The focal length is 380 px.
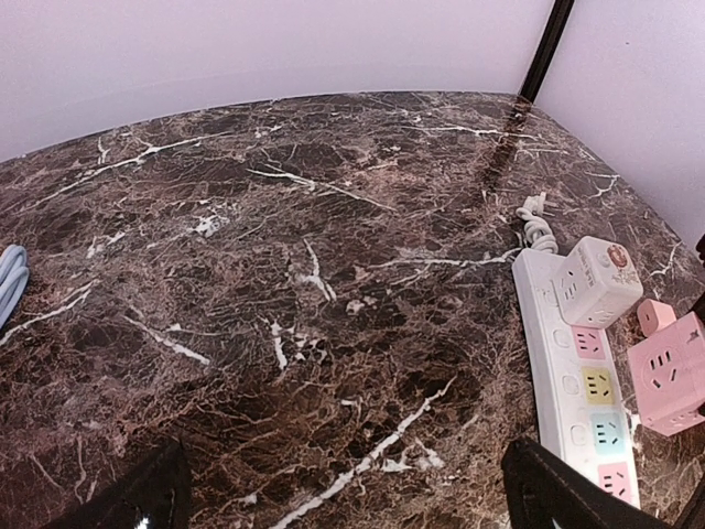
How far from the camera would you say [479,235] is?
1.267ft

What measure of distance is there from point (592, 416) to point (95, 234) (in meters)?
0.47

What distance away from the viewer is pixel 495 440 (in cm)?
24.5

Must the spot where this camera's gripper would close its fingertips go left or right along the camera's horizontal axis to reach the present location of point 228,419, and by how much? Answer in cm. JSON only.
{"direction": "left", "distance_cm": 7.9}

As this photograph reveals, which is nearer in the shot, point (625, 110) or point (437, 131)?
point (437, 131)

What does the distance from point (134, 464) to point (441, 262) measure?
30.8 cm

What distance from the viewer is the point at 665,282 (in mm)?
395

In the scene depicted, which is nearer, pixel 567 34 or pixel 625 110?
pixel 625 110

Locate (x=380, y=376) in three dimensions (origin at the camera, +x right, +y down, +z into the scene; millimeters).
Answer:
(28, 81, 270)

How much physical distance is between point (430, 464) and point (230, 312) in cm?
18.7

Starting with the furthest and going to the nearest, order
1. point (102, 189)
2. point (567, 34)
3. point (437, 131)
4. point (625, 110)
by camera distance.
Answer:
point (567, 34) > point (625, 110) > point (437, 131) > point (102, 189)

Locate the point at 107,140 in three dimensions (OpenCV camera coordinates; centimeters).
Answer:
(-31.3, -16.7, 41.7)

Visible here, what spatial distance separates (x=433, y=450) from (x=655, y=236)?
527 millimetres

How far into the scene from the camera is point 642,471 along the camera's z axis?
8.93 inches

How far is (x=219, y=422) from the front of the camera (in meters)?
0.23

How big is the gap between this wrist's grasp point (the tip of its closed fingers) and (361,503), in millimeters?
152

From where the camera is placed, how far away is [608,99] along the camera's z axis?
0.60 m

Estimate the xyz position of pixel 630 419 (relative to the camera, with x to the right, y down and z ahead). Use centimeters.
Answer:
(26.7, 14.2, 26.0)

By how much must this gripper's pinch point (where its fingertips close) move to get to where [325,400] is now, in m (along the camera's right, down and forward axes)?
(-0.015, 0.039, 0.160)

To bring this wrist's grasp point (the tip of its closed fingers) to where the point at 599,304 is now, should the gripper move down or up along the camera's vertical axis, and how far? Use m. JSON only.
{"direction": "up", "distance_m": 0.023}

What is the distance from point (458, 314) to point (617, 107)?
25.46 inches

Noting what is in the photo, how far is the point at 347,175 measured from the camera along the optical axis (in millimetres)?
419

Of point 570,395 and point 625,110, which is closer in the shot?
point 570,395

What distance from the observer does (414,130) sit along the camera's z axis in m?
0.52

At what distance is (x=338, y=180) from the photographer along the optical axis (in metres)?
0.41

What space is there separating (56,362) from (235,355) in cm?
14.9

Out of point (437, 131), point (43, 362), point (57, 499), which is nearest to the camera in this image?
point (57, 499)
